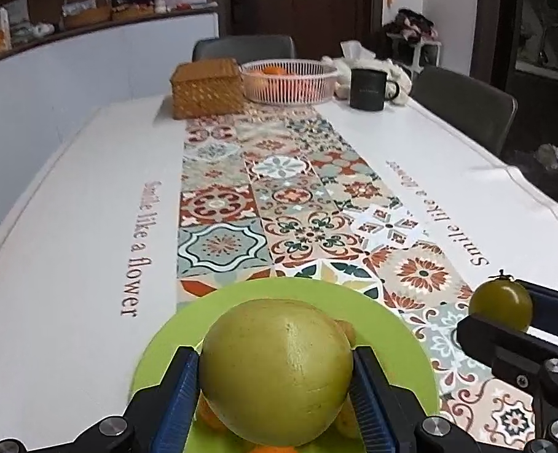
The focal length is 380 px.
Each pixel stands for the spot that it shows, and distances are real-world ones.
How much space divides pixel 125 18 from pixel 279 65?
1.10 metres

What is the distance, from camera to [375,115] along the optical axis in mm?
828

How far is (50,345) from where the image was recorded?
29.1cm

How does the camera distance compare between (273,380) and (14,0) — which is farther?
(14,0)

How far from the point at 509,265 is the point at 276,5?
2.18 m

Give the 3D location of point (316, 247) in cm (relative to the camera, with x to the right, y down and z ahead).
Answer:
(4.0, 2.2, 41.0)

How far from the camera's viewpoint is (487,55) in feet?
5.16

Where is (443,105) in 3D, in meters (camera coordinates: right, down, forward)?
(0.409, -0.308, 0.851)

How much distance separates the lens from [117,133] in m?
0.76

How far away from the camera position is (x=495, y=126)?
0.70m

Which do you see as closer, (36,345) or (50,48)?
(36,345)

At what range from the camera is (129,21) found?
154.4cm

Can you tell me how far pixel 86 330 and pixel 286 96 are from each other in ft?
2.35

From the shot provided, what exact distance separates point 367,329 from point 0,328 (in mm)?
361

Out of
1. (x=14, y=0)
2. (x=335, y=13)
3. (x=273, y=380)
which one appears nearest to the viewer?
(x=273, y=380)

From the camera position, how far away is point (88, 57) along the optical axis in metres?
1.57

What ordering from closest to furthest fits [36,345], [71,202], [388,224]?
[36,345] → [388,224] → [71,202]

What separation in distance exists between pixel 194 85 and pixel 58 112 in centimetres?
134.9

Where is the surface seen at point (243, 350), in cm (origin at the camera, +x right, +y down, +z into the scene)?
(-0.9, 3.2, 9.4)

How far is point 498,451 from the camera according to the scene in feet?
0.21

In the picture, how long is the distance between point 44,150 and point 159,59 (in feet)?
2.31

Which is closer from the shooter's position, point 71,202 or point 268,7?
point 71,202

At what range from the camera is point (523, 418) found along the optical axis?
0.22m
